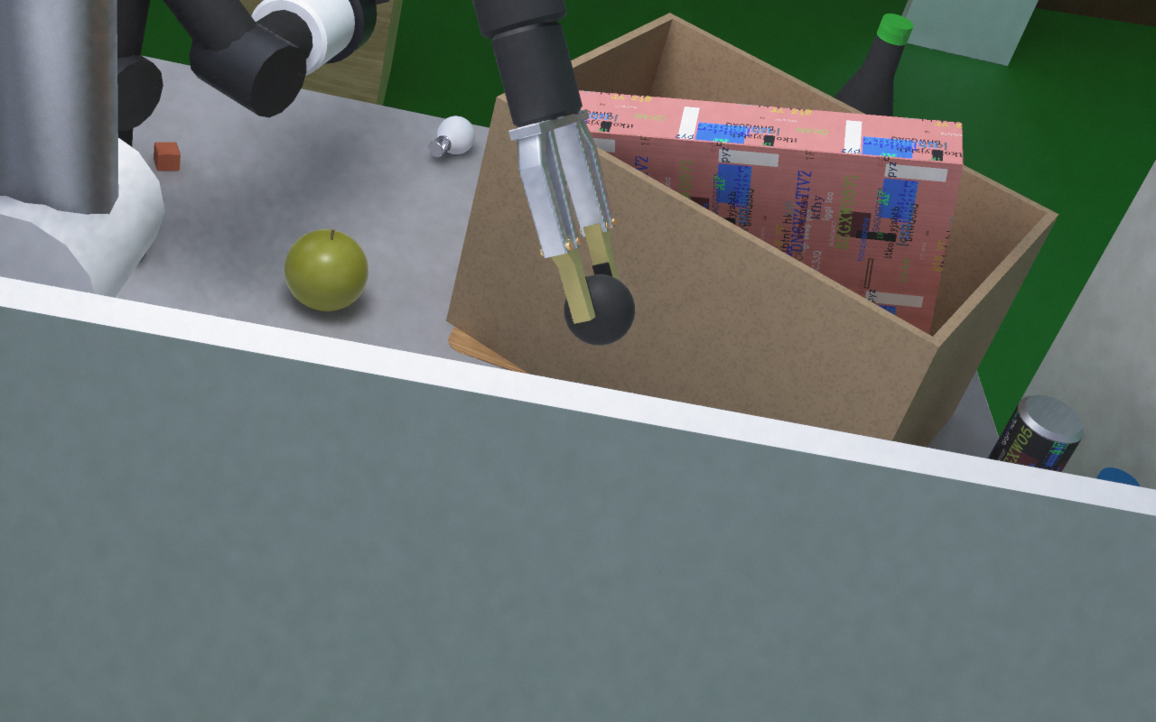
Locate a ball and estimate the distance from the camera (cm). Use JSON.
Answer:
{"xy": [607, 310], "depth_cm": 85.3}

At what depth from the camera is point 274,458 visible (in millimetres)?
693

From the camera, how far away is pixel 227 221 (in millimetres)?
1274

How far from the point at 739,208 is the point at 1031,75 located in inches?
114.58

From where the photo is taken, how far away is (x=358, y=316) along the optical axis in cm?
121.6

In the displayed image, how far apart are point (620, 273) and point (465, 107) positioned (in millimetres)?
1914

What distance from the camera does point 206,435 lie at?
68.3 cm

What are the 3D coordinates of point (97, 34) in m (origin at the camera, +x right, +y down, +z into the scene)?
(-0.262, -0.178, 0.793)

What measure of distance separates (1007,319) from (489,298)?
185.0cm

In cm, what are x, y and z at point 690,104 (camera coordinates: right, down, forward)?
(8.6, -19.6, 110.7)

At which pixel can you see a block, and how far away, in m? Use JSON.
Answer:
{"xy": [166, 156], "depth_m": 1.300}

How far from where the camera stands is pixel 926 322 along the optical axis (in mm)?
1152

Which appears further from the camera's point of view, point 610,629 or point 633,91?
point 633,91

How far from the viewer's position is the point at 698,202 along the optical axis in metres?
1.111

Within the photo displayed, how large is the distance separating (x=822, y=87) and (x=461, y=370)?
2.879 meters

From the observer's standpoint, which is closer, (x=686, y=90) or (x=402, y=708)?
(x=402, y=708)

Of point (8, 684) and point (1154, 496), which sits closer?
point (1154, 496)

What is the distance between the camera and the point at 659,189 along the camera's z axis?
105.4 cm

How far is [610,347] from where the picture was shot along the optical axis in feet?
3.759
